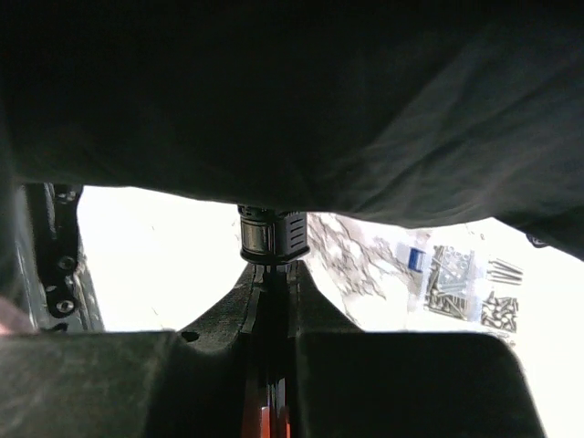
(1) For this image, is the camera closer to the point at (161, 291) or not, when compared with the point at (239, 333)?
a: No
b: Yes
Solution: a
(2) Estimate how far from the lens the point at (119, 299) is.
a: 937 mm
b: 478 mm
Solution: b
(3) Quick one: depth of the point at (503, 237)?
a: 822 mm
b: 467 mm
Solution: b
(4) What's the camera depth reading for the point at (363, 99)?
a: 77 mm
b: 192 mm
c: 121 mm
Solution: a
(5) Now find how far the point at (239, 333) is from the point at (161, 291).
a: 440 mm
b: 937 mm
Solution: a
